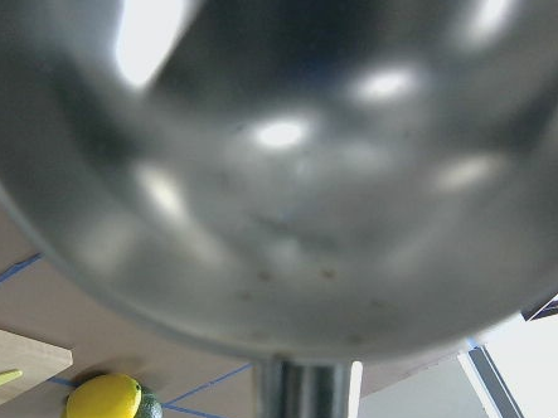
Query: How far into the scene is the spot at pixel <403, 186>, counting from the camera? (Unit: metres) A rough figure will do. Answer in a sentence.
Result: It's 0.12 m away.
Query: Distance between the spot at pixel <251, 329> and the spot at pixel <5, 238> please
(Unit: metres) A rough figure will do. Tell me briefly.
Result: approx 0.36 m
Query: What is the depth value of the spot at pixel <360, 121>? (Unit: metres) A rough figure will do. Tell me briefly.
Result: Estimated at 0.12 m.
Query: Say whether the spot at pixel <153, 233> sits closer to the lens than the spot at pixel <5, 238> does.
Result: yep
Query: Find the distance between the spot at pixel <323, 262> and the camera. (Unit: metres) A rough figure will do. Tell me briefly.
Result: Depth: 0.11 m.
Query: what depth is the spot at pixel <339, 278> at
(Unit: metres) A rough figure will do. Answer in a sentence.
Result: It's roughly 0.11 m from the lens.
